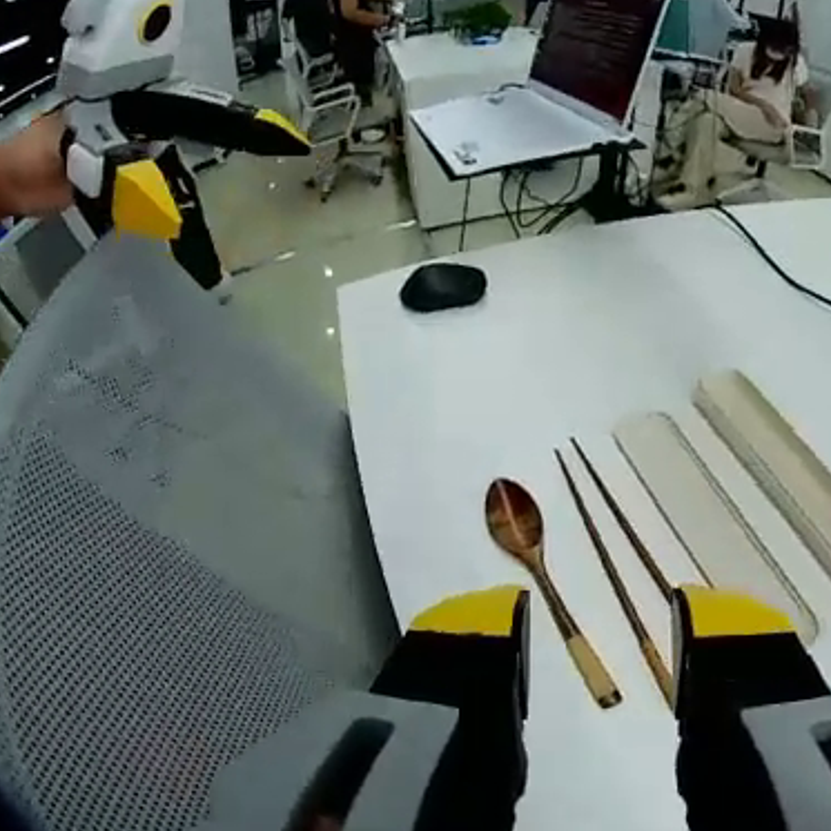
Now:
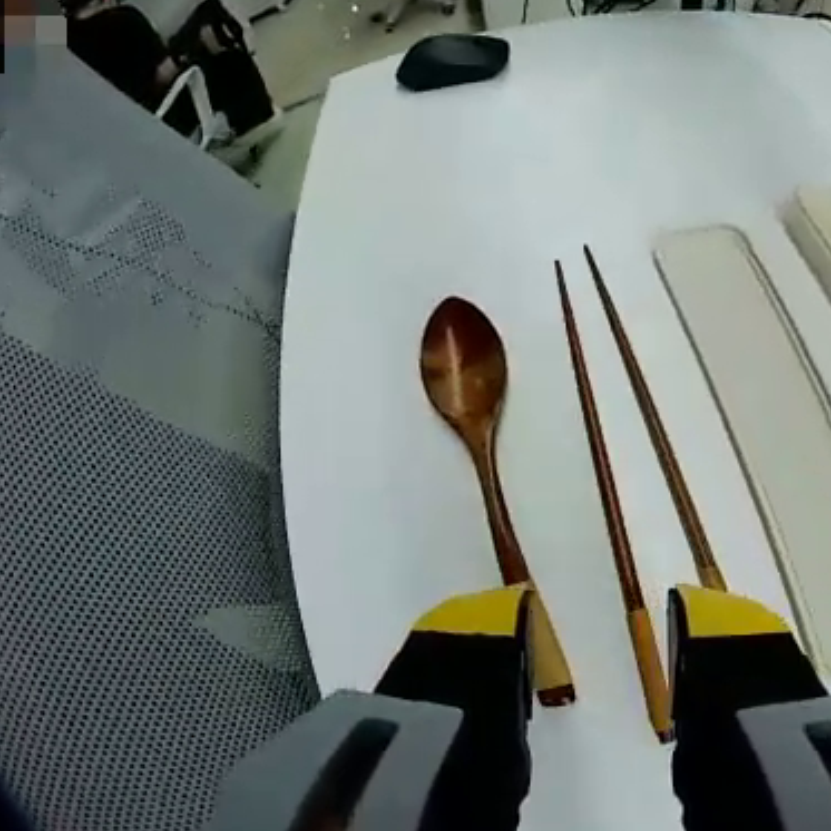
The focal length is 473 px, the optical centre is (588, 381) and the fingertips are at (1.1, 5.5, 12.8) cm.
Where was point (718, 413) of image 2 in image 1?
[670, 528]
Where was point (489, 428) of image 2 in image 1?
[538, 553]
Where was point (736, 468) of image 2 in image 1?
[687, 558]
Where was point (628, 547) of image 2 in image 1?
[632, 606]
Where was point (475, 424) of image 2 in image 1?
[530, 551]
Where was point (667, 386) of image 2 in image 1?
[636, 515]
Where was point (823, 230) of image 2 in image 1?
[721, 406]
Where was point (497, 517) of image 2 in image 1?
[554, 602]
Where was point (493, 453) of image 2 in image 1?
[544, 567]
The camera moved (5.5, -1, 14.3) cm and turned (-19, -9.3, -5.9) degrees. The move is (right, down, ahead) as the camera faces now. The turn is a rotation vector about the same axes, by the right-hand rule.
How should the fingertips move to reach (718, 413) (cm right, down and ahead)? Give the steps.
In image 1: (670, 528)
Lens distortion: too large to triangulate
Depth ≈ 21.1 cm
Right of the camera ≈ 6.0 cm
Down from the camera ≈ 1.5 cm
From the fingertips = (right, down, depth) - fingertips = (6.0, 1.5, 21.1) - (1.1, 5.5, 12.8) = (4.9, -4.0, 8.3) cm
Would closing now pinch that exact spot? no
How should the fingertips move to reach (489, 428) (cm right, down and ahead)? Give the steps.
In image 1: (538, 553)
Lens distortion: small
Corrected for the turn = (538, 553) rotated by (19, 9.3, 5.9) degrees = (608, 387)
Parallax in x = 608 - 489 = 119 px
Pixels from centre = 608 - 588 = 20 px
Depth = (focal length * move right - pixels from centre * move ahead) / parallax = (473 * 5.5 - 20 * 14.3) / 119 = (2601.5 - 286) / 119 = 2315.5 / 119 = 19.5 cm
Right of the camera ≈ -4.2 cm
Down from the camera ≈ 2.0 cm
From the fingertips = (right, down, depth) - fingertips = (-4.2, 2.0, 19.5) - (1.1, 5.5, 12.8) = (-5.3, -3.5, 6.7) cm
Would closing now pinch that exact spot? no
